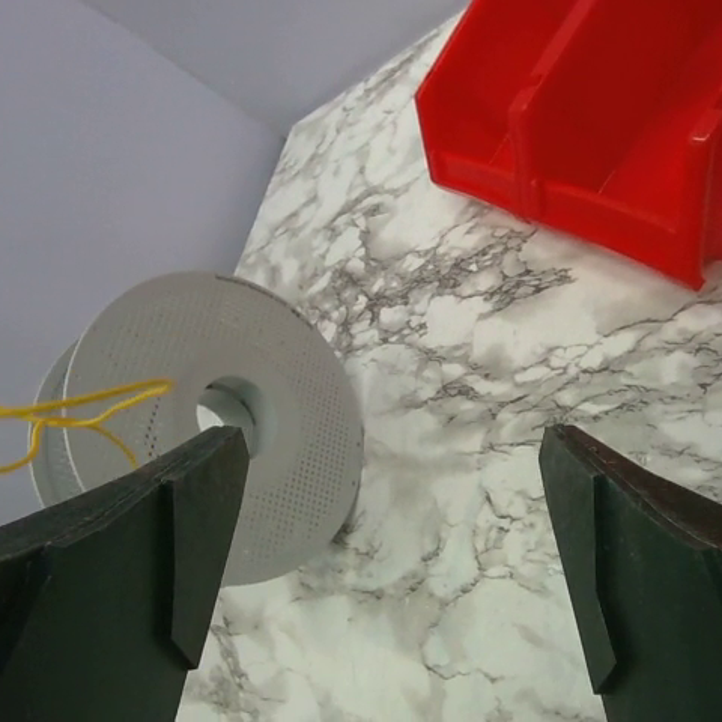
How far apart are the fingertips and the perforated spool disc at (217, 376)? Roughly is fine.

10 inches

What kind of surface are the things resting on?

A white surface with grey marble veining

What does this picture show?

A dark two-jawed gripper is open above a marbled surface, with a grey perforated spool on the left and a red divided bin at the top right.

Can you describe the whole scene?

Two dark gripper jaws reach in from the lower left and lower right over a white and grey marbled surface. A grey spool with small holes in its disc sits at the left, with yellow strands in front of it, and part of a red compartment bin is at the top right. Plain pale grey walls are behind.

